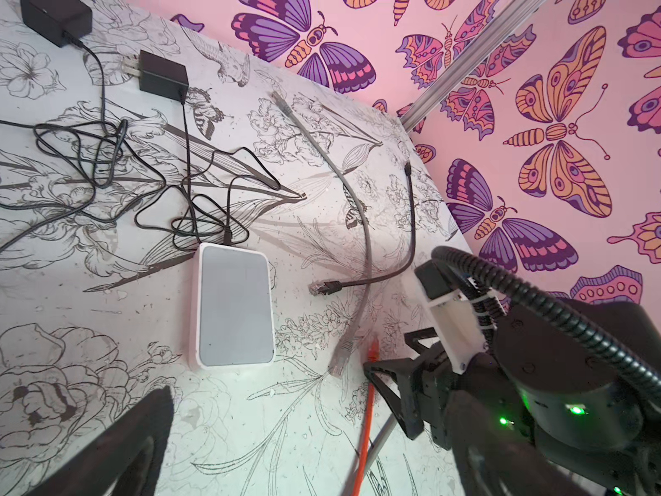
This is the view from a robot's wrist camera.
If I put my fingers on the left side of the switch, from the camera's view, are they between the switch and the grey plug at (340, 356)? no
Which arrow key, left or right, moves a cursor on this image from the switch toward the orange plug at (373, 348)? right
